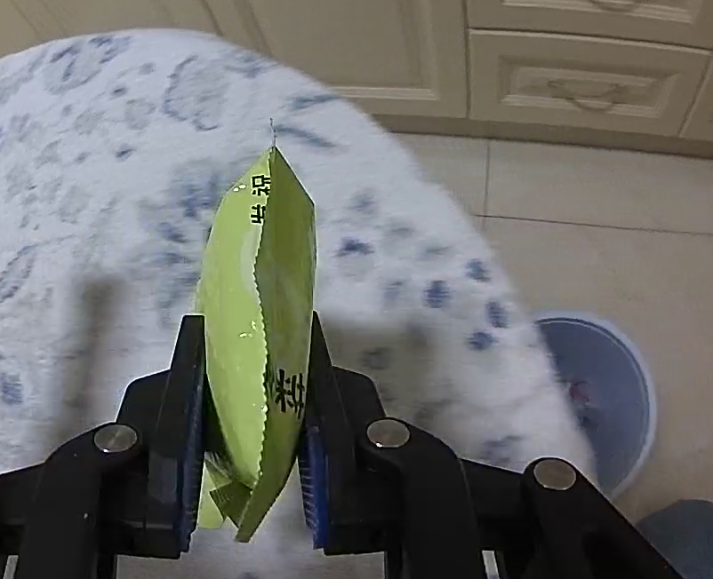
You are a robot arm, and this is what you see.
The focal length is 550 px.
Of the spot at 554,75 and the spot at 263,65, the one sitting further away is the spot at 554,75.
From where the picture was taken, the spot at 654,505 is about 29 in away.
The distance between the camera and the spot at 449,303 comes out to 7 in.
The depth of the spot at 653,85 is 30 in.
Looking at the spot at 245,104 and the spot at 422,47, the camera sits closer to the spot at 245,104.
